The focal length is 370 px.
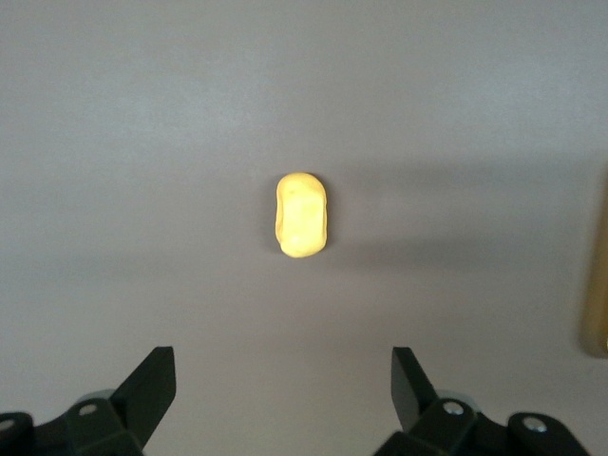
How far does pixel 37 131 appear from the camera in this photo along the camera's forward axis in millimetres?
415

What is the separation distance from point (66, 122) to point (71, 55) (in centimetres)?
7.1

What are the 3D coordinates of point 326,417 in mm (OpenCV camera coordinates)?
(25, 242, 477)

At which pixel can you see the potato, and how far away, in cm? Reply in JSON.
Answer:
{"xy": [302, 215], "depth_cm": 36.6}

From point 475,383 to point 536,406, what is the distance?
84 millimetres

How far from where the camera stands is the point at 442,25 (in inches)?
14.72

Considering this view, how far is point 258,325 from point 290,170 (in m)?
0.193

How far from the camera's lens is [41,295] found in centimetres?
45.9

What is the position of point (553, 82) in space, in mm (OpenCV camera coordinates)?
(257, -156, 381)

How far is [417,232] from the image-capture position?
0.421 meters

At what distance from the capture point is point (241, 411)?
18.95 inches

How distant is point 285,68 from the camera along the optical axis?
0.390 metres

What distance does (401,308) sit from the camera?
0.441 m

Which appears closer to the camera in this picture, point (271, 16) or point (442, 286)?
point (271, 16)

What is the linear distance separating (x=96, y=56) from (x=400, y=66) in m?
0.326

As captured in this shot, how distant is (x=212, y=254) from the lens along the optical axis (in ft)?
1.434

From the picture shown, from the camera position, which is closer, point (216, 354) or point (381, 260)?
point (381, 260)
